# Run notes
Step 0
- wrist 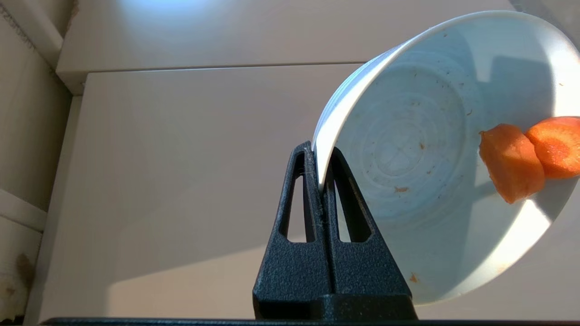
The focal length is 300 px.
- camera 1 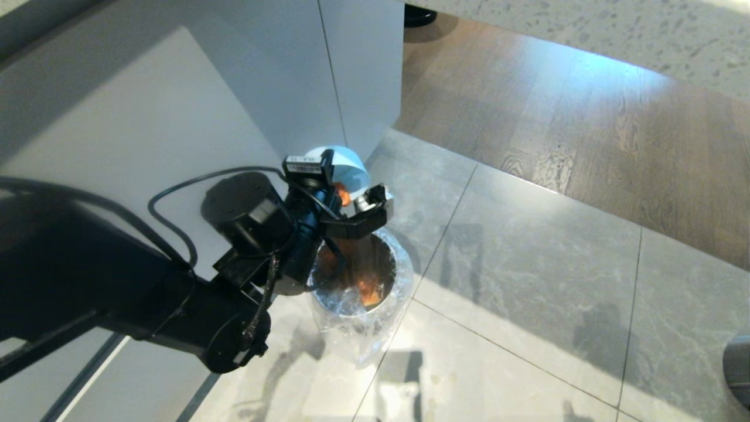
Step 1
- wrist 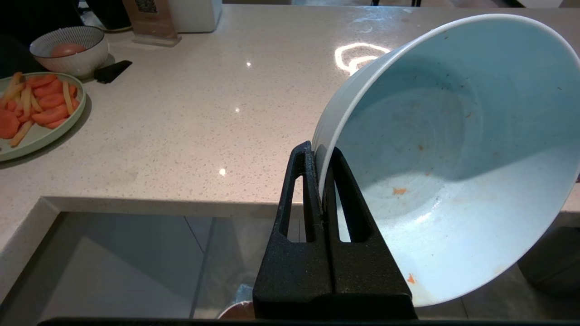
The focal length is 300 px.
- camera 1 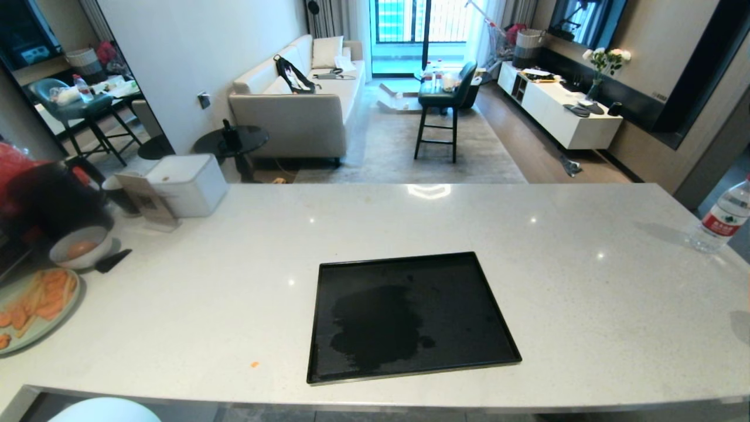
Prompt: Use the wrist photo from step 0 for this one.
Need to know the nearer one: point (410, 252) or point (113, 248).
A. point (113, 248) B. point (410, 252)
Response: B. point (410, 252)

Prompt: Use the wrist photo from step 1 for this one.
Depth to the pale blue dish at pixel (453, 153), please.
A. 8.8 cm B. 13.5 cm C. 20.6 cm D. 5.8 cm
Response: C. 20.6 cm

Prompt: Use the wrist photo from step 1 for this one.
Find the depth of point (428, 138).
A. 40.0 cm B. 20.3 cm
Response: B. 20.3 cm

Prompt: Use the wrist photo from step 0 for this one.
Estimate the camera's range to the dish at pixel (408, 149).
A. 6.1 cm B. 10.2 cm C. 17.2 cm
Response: C. 17.2 cm

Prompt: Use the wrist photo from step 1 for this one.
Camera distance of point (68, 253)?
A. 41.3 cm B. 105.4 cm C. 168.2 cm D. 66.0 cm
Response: A. 41.3 cm

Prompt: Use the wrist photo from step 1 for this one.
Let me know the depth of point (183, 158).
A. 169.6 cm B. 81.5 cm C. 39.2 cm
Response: C. 39.2 cm

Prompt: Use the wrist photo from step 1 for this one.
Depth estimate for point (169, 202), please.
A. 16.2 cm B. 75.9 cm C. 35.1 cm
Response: C. 35.1 cm

